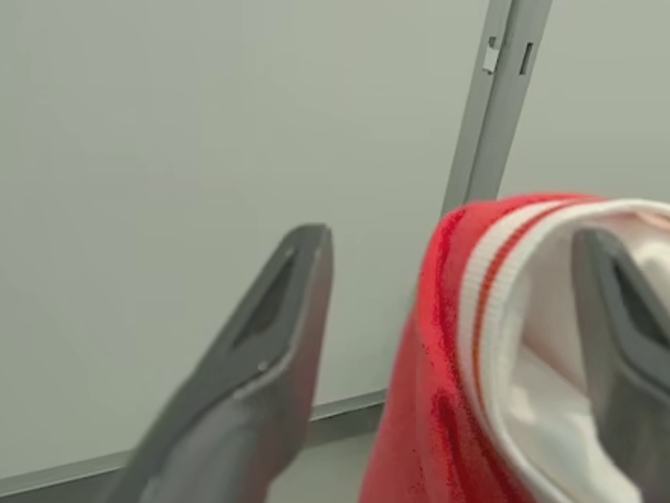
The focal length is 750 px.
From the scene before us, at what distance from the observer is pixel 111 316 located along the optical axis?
659mm

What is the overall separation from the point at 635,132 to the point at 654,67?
0.083m

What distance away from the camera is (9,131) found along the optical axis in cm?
54.8

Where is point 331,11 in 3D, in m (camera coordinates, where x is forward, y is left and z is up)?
(0.616, 0.000, 0.202)

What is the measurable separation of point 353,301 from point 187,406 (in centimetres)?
70.2

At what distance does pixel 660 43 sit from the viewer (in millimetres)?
814

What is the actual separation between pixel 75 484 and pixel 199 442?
0.785 metres

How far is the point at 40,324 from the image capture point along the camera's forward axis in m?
0.632

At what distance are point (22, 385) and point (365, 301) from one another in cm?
32.7

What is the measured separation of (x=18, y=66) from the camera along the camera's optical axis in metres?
0.530

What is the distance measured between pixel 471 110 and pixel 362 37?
0.158m

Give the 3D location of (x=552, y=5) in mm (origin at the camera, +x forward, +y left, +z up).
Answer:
(721, -223, 252)

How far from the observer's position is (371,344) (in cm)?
82.4

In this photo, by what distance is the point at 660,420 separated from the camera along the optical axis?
0.074 metres

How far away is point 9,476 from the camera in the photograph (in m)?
0.689

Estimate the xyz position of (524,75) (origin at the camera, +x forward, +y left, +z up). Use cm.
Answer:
(74.9, -20.1, 18.6)

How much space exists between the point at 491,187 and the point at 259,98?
29.5 cm

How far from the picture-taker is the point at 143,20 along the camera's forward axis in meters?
0.552
